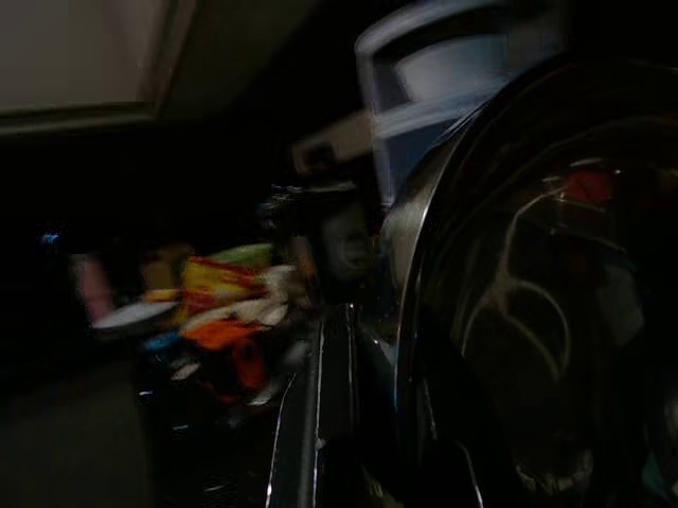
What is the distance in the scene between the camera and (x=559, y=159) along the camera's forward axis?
133 millimetres

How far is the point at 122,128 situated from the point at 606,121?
971 mm

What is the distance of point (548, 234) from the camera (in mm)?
146

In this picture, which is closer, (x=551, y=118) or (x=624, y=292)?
(x=551, y=118)

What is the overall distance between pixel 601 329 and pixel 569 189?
0.180ft

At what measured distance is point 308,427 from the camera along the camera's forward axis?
0.065 metres

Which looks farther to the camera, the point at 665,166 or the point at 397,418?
the point at 665,166

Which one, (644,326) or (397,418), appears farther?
(644,326)

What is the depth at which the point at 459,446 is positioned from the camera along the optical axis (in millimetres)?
61

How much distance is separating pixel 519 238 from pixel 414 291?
0.086 meters

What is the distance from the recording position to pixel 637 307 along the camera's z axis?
15.7 cm

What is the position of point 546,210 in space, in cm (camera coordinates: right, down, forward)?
(7.0, -1.3, 14.3)

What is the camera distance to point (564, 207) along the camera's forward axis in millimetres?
144

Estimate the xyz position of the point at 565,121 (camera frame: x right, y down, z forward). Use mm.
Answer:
(62, -35, 115)

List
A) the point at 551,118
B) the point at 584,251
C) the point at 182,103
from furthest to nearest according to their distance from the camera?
the point at 182,103 > the point at 584,251 > the point at 551,118

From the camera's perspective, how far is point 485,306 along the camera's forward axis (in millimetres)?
138

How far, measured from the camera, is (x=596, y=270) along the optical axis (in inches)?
6.05

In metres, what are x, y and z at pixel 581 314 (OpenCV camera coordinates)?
(0.088, 0.024, 0.153)

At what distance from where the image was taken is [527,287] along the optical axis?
14.5 cm

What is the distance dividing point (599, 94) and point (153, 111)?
91.1 cm

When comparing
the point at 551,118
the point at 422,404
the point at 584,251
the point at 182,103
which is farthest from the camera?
the point at 182,103

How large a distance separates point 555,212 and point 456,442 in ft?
0.355
